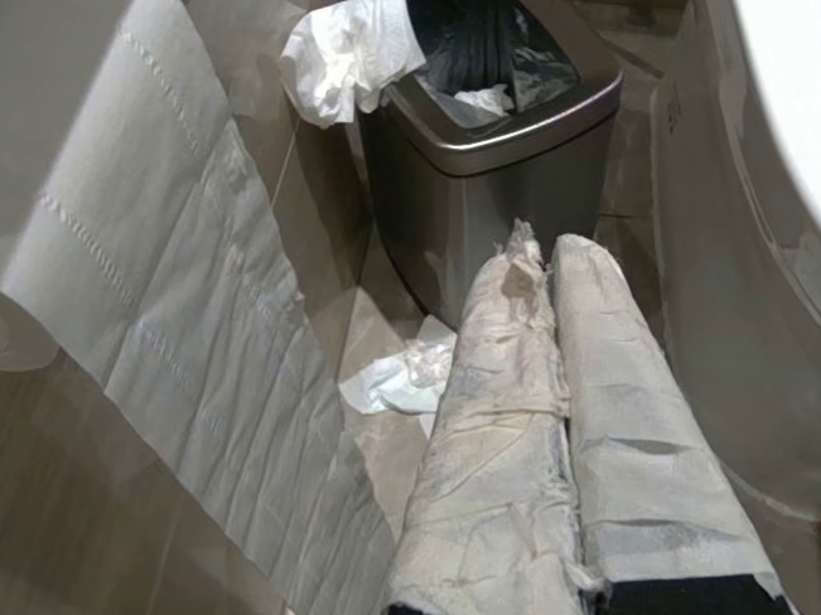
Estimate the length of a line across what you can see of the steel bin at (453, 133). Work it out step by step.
True size ≈ 21.8 cm
Edge pixels: (363, 144), (617, 114)
Size in the image = √((617 − 363)² + (144 − 114)²) = 256 px
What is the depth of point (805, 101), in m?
0.466
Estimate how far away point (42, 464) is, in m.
0.364
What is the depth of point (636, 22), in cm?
116.4
